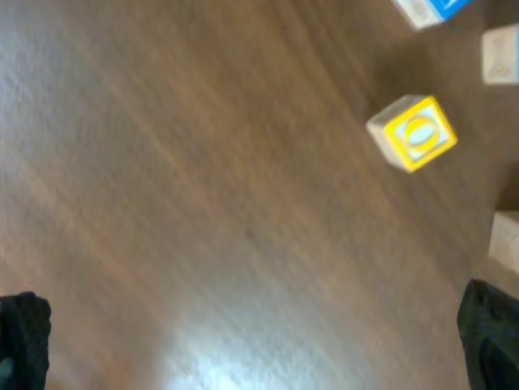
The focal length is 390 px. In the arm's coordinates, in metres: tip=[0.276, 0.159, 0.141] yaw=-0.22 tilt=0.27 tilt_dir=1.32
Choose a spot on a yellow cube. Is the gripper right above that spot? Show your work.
Yellow cube: at (413, 132)
Spot straight below the gripper: (239, 180)
Gap right in the picture ≈ 0.094 m
Gap up in the picture ≈ 0.033 m
Picture right, in the arm's axes = (cos(yaw), sin(yaw)) = (cos(-0.22), sin(-0.22)) = (0.976, -0.218)
Picture up, in the arm's axes = (-sin(yaw), cos(yaw)) = (0.218, 0.976)
Move = gap right × picture right + gap up × picture up = 0.094 × (0.976, -0.218) + 0.033 × (0.218, 0.976) = (0.099, 0.012) m
Target = tip + move = (0.276, 0.159) + (0.099, 0.012) = (0.375, 0.171) m
Length of the move = √(0.099² + 0.012²) = 0.100 m
Lined up (within 0.02 m)? 0.100 ≥ 0.02, so no
